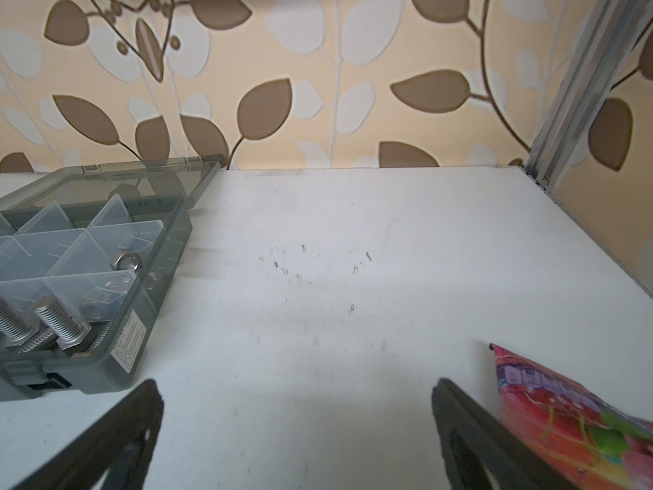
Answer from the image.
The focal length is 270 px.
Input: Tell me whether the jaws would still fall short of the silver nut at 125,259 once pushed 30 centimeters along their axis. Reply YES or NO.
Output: NO
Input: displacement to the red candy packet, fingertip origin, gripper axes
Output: right: 13.9 centimeters, then down: 4.2 centimeters, then forward: 0.8 centimeters
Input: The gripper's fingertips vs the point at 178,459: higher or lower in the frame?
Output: higher
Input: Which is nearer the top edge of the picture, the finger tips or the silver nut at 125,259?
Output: the silver nut at 125,259
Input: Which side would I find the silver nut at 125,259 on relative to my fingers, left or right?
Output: left
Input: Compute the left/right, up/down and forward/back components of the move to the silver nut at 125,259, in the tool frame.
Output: left: 16.6 centimeters, then down: 4.7 centimeters, then forward: 17.1 centimeters
